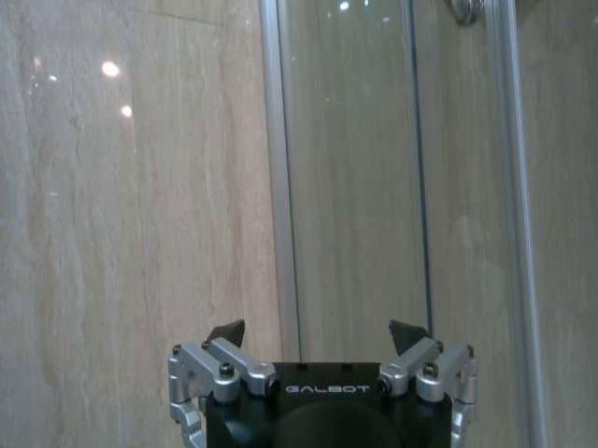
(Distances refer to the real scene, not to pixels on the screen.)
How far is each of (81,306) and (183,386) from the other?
52.1 centimetres

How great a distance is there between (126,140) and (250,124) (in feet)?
0.798

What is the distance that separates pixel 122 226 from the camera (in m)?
0.568

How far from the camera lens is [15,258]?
1.654 ft

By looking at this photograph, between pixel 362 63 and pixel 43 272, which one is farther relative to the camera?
pixel 43 272

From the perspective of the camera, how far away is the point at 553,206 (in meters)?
0.933

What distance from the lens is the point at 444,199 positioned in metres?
0.339

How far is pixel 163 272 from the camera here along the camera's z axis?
59.7cm

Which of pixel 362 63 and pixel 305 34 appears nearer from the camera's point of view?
pixel 362 63

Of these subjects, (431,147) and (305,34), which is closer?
(431,147)

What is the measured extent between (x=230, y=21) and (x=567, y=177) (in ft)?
3.242

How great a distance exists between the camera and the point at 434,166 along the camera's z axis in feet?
1.136

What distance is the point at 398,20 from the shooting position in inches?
14.72

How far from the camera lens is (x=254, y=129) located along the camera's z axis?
67.6 cm

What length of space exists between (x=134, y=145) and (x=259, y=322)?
0.367 meters

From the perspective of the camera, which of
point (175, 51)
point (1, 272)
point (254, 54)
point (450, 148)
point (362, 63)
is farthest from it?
point (254, 54)

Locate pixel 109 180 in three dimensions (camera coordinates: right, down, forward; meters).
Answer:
(-0.357, -0.066, 0.559)

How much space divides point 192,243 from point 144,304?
4.85 inches

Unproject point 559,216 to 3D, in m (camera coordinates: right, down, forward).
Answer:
(0.765, -0.028, 0.921)

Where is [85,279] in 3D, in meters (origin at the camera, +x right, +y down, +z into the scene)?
(-0.391, 0.068, 0.544)

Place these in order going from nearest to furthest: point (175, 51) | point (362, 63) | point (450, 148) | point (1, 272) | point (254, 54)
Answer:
point (450, 148), point (362, 63), point (1, 272), point (175, 51), point (254, 54)

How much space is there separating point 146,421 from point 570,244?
1154 millimetres

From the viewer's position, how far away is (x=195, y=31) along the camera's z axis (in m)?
0.624
